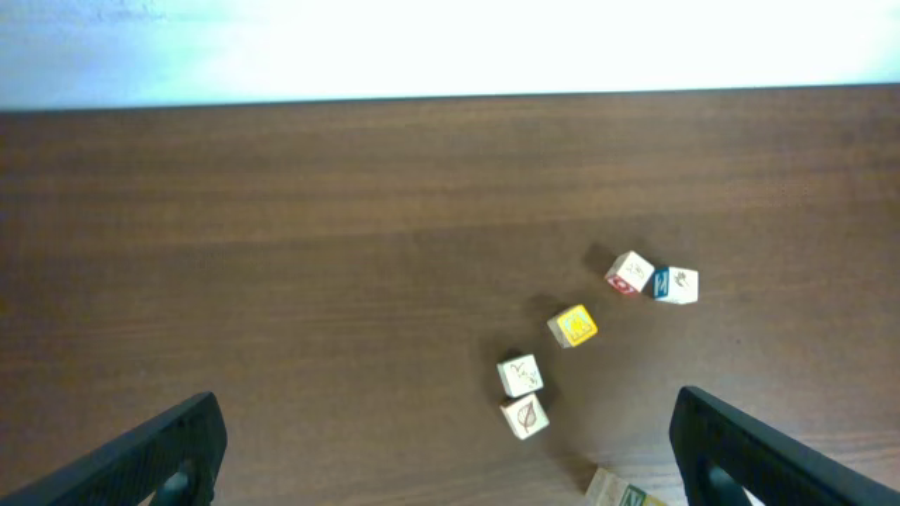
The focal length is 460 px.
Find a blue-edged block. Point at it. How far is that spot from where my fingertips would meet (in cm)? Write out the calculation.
Where the fingertips would meet: pixel (448, 415), depth ≈ 9.5 cm
Blue-edged block: pixel (677, 286), depth ≈ 44.8 cm
Ahead = object depth - fingertip depth = 44.8 - 9.5 = 35.3 cm
Right of the fingertips ≈ 22.2 cm
Down from the fingertips ≈ -0.2 cm
Distance = √(ahead² + right² + down²) = √(35.3² + 22.2² + (-0.2)²) = 41.7 cm
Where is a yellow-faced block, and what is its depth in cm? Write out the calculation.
Position in the image: (573, 326)
Opposite edges: (554, 338), (590, 316)
Size in the image = √((590 - 554)² + (338 - 316)²) = 42 px
Real size ≈ 4.0 cm
Depth = focal length × real size / size in the image = 460 × 4.0 / 42 = 43.8 cm
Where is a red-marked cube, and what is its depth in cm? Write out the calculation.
Position in the image: (629, 271)
Opposite edges: (613, 262), (646, 284)
Size in the image = √((646 - 613)² + (284 - 262)²) = 40 px
Real size ≈ 3.7 cm
Depth = focal length × real size / size in the image = 460 × 3.7 / 40 = 42.5 cm
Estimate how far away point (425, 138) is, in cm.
49.5
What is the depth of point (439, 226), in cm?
47.2
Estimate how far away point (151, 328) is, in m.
0.422
